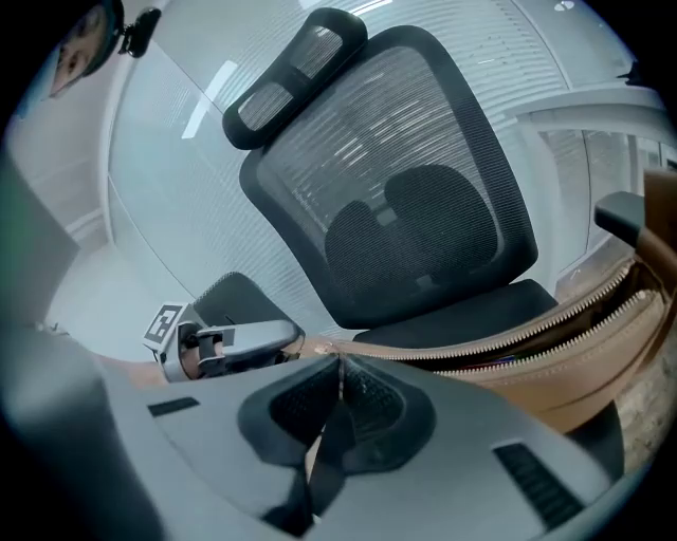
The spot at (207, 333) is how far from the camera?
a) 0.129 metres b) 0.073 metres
a
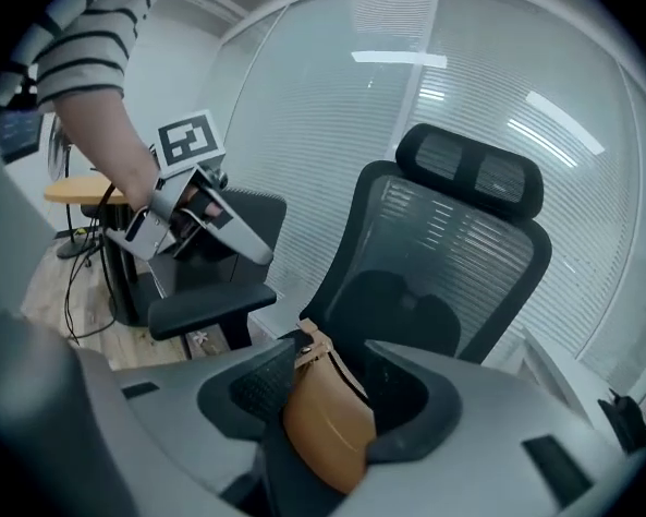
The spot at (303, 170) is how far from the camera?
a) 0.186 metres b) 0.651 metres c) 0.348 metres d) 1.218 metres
b
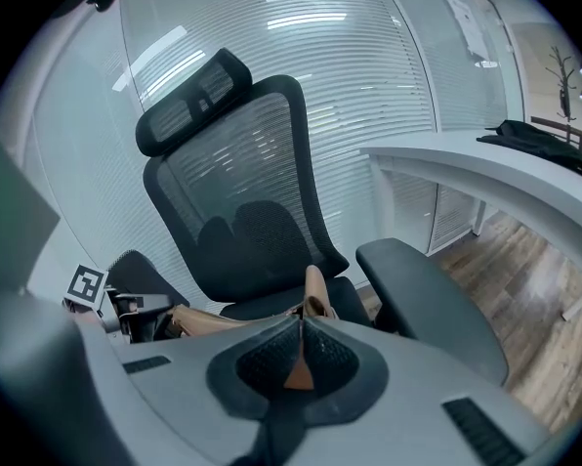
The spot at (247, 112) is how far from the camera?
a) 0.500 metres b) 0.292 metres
b
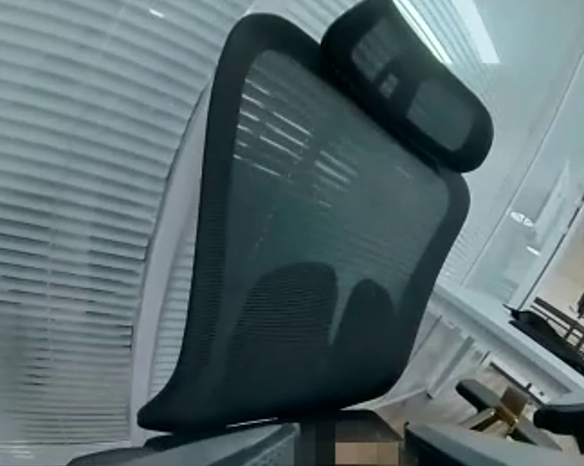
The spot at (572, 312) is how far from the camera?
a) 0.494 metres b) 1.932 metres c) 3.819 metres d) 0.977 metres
b
